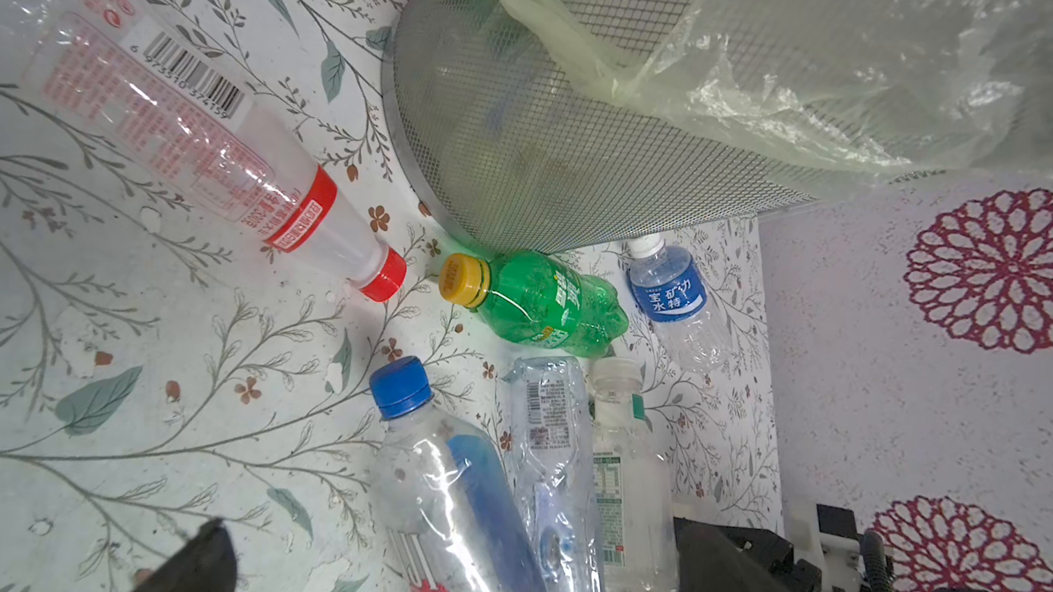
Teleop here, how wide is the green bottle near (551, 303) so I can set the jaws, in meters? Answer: 0.061 m
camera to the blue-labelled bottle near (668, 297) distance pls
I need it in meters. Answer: 0.454 m
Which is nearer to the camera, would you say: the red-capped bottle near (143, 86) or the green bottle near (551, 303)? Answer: the red-capped bottle
